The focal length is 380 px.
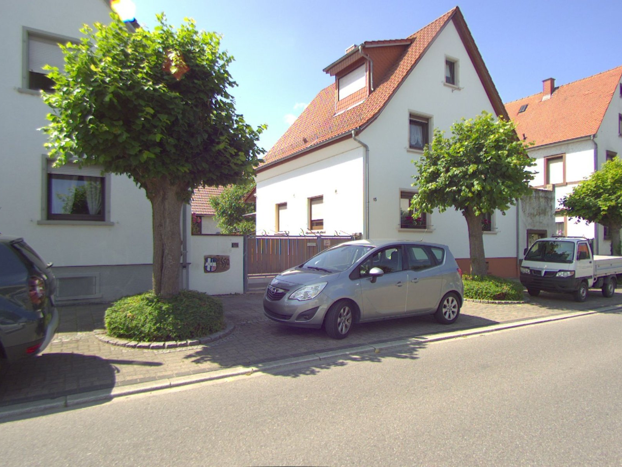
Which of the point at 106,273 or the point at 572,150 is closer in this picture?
the point at 106,273

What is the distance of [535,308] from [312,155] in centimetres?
943

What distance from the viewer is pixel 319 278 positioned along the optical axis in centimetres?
612

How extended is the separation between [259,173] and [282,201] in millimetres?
2518

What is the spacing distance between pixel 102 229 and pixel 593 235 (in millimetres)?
24753

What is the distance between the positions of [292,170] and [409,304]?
10.9 m

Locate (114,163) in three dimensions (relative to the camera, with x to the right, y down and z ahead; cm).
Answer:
(-301, -103, 573)

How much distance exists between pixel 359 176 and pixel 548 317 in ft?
22.8

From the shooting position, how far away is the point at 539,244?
12.5m

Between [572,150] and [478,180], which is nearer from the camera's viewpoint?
[478,180]

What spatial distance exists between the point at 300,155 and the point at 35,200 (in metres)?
10.2

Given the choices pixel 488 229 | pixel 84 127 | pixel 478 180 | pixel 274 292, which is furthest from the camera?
pixel 488 229

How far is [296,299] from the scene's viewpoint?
5.98m

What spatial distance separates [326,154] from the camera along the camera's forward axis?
14.9 metres

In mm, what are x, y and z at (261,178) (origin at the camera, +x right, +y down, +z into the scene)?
(-2603, -2752, 19988)

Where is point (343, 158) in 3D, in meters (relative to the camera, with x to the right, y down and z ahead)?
(1.17, -2.60, 14.01)

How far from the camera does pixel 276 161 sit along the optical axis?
1804 centimetres

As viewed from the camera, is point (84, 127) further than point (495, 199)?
No

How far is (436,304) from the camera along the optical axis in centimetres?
752

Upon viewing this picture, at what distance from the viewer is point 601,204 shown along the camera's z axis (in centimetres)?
1527

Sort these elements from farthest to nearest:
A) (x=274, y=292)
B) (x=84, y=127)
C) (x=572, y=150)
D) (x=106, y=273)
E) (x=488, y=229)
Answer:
(x=572, y=150), (x=488, y=229), (x=106, y=273), (x=274, y=292), (x=84, y=127)

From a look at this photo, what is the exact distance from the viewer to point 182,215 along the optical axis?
9.73 meters

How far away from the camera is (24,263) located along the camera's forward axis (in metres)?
3.84
